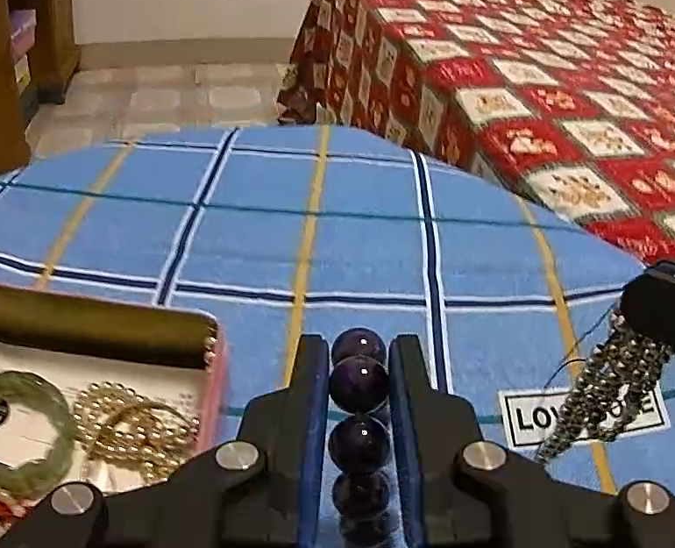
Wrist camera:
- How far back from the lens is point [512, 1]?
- Looking through the camera, point [512, 1] is about 45.6 inches away.
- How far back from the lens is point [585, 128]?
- Looking through the camera, point [585, 128] is about 22.2 inches away.
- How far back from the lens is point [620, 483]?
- Looking through the camera, point [620, 483] is about 9.1 inches away.
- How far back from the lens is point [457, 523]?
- Looking through the camera, point [457, 523] is about 2.9 inches away.
